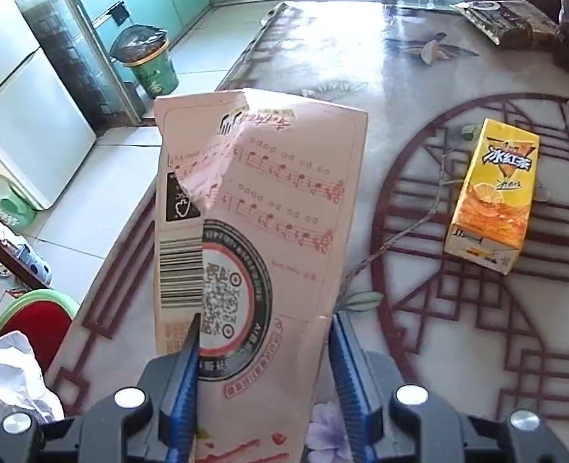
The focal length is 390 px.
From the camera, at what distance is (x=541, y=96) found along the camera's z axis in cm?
36.6

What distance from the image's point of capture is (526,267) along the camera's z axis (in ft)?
0.862

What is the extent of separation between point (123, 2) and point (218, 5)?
38.30 inches

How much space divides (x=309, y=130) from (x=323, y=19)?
1.698 ft

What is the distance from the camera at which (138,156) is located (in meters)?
1.644

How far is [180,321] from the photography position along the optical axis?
131 mm

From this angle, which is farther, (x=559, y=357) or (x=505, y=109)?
(x=505, y=109)

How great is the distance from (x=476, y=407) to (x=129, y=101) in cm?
189.3

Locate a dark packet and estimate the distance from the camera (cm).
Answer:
(507, 19), 41.6 cm

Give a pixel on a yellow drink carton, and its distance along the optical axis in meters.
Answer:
[493,196], 0.263 meters

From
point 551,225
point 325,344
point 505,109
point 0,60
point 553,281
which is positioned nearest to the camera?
point 325,344

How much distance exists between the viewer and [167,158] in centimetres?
13.5

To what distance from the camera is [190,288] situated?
0.131 meters

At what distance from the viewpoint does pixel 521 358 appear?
0.740 feet

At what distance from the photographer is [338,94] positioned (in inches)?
16.59

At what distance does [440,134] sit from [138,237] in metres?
0.315

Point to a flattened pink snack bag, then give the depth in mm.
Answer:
(255, 240), 104 mm

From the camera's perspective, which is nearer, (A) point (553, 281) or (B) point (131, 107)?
(A) point (553, 281)

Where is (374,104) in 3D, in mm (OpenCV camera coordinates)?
(99, -138, 400)

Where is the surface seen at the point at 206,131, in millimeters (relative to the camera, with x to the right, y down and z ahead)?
(-27, -34, 129)
